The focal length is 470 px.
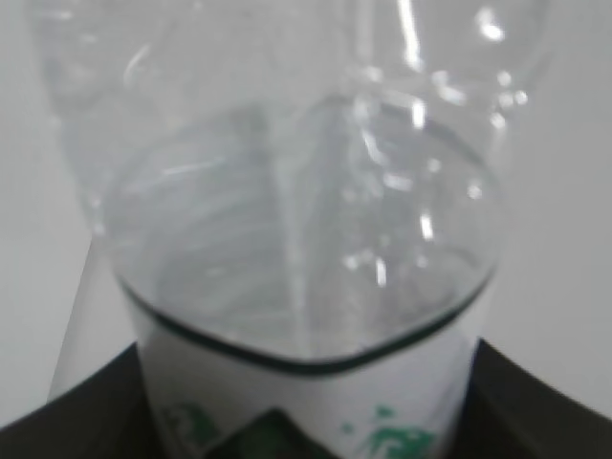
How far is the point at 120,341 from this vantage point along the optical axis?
0.50 meters

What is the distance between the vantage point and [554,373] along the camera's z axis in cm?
39.7

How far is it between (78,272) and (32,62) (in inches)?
8.75

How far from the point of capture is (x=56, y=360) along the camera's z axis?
0.49 metres

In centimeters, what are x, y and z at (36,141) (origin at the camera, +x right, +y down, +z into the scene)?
(-26.5, -6.9, 46.3)

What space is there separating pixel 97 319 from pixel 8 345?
0.330ft

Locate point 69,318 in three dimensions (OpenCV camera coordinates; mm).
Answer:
(-256, 115, 507)

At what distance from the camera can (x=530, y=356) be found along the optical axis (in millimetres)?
406

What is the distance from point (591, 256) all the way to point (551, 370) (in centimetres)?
10.3

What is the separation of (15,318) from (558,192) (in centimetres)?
50.7

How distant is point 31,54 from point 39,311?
0.815ft

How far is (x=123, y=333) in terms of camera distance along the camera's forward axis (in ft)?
1.65

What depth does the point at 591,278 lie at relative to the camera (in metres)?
0.40

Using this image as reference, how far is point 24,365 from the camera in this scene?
440mm

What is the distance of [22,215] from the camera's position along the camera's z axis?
17.42 inches

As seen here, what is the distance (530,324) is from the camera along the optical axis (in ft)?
1.35

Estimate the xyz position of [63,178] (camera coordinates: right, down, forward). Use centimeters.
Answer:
(-25.9, -3.6, 50.1)
